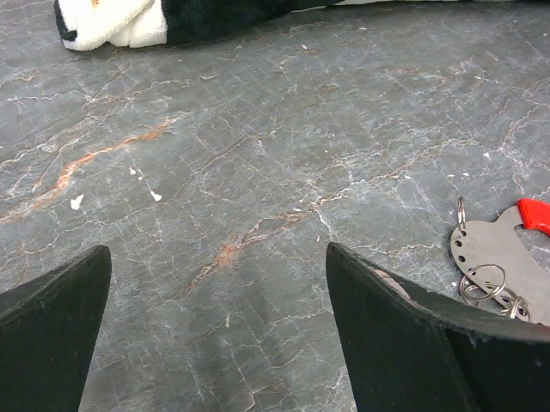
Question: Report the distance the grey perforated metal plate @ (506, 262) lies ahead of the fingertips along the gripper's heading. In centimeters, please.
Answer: 2.9 centimeters

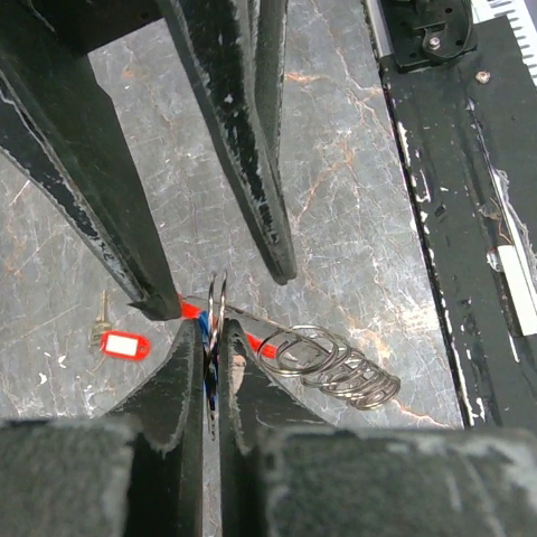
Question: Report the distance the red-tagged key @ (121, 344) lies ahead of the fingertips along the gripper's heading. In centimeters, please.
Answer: 14.5 centimeters

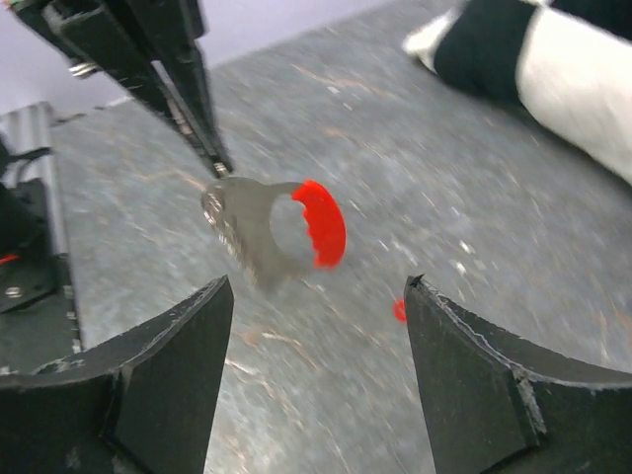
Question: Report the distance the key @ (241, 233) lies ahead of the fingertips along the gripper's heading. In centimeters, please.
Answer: 7.3 centimeters

